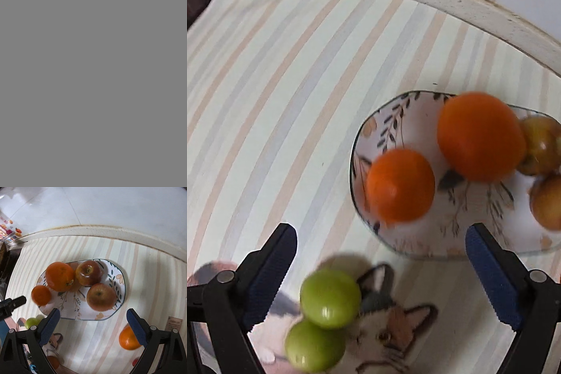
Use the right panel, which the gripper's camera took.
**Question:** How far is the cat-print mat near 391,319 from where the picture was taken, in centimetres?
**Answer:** 21.1 cm

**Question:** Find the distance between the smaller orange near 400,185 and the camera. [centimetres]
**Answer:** 17.8 cm

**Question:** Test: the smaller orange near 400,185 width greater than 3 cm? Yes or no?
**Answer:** yes

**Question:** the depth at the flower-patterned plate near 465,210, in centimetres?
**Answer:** 23.2 cm

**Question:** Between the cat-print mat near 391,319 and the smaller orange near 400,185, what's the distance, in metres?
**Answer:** 0.148 m

